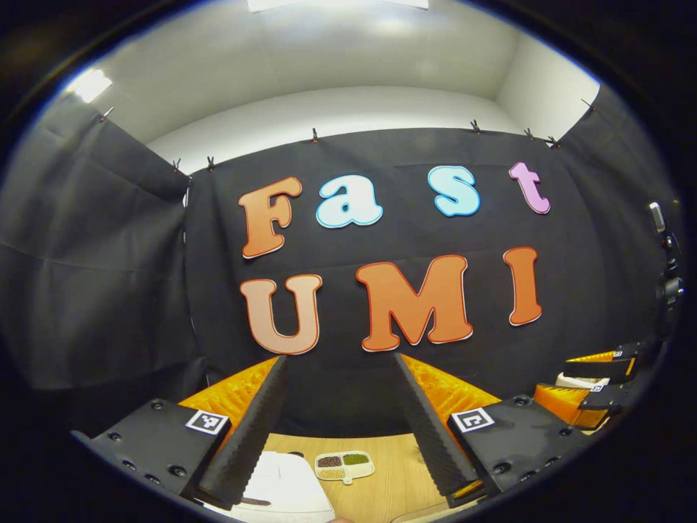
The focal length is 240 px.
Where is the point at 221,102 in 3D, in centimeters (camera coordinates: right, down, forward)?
(-93.1, -137.8, 116.0)

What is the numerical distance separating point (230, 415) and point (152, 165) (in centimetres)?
114.0

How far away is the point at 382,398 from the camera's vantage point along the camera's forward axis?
63.6 cm

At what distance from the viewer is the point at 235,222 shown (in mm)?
882

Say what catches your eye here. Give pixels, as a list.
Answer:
- tabletop (393, 483)
- rice cooker (284, 490)

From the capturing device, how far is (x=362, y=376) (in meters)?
0.664

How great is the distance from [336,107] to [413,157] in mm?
784

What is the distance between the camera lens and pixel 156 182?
27.80 inches

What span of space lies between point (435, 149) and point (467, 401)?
97.9 cm

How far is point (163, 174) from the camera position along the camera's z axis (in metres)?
0.750

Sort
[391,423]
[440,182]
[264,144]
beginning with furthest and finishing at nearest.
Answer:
1. [264,144]
2. [440,182]
3. [391,423]

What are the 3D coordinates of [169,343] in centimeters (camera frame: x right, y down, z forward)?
(-68.0, 35.9, 64.0)

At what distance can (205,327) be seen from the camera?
0.826 meters

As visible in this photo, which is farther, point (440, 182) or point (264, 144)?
point (264, 144)

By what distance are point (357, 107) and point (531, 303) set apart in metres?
1.467

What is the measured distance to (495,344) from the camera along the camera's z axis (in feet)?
1.974

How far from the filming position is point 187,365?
69.9cm

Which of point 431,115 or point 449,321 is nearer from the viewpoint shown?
point 449,321
